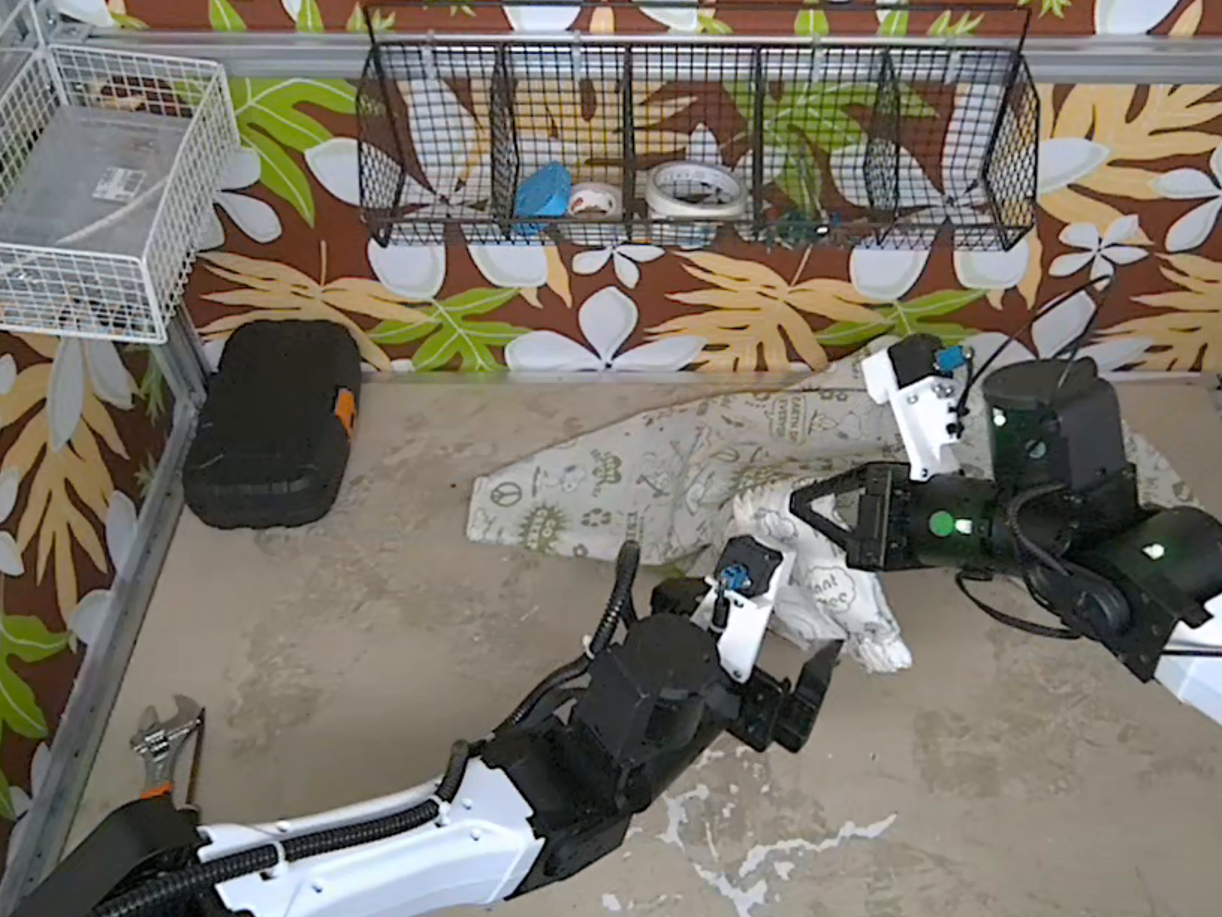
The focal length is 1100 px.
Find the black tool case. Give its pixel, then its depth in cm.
(278, 410), 112.4 cm
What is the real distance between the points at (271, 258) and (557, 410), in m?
0.336
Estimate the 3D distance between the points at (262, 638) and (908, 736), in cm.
60.0
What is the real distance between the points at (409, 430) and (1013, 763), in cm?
69.8
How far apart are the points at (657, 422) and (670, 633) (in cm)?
53.9
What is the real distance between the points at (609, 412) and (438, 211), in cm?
27.8
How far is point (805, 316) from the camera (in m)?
1.211
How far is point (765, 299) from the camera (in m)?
1.187
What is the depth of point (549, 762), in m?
0.635
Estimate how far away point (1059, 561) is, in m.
0.579
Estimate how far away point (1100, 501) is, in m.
0.585
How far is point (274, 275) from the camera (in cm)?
116.3
